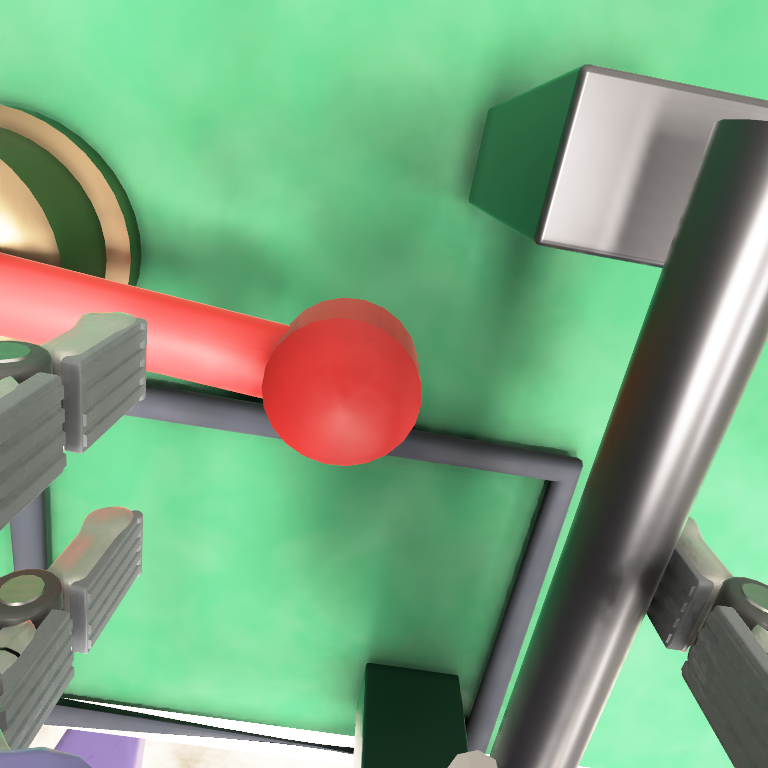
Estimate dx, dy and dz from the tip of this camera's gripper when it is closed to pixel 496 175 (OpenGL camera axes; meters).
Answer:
(0.037, 0.102, -0.050)

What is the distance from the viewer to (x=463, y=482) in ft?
1.032

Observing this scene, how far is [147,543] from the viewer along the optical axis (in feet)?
1.087

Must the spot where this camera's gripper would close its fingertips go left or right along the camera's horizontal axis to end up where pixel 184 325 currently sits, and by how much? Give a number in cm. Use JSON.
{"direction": "left", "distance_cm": 6.8}

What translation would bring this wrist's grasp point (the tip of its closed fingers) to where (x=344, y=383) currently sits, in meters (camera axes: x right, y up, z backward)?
(-0.015, 0.029, -0.032)

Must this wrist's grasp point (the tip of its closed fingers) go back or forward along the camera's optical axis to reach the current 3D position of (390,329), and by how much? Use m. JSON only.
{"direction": "forward", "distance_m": 0.041}

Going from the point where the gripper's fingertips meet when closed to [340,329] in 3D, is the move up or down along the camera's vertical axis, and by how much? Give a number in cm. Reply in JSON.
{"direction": "up", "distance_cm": 4.6}

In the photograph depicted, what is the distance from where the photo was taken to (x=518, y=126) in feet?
0.589

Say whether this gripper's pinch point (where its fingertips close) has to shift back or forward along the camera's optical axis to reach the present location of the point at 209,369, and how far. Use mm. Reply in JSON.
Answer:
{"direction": "forward", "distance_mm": 43}

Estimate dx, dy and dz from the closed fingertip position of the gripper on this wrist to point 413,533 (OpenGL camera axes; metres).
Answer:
(0.015, -0.056, -0.176)

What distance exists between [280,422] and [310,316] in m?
0.037

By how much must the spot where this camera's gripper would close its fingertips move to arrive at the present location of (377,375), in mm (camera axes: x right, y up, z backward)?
(-4, 32, -32)

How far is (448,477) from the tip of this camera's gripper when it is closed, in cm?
16.7

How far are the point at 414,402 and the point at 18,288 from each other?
134mm

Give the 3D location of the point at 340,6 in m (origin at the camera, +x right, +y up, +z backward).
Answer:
(-0.018, 0.153, -0.233)

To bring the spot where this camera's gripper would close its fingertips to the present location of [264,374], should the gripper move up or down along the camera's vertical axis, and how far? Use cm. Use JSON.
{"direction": "up", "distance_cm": 3.2}

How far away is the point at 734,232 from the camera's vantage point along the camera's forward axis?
10.1 centimetres

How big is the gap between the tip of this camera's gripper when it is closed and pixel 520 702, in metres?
0.064

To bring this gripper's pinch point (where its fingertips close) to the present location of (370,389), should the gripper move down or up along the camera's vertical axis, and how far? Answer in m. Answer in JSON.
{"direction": "up", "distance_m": 0.027}

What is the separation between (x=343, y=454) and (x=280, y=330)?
4.8 centimetres
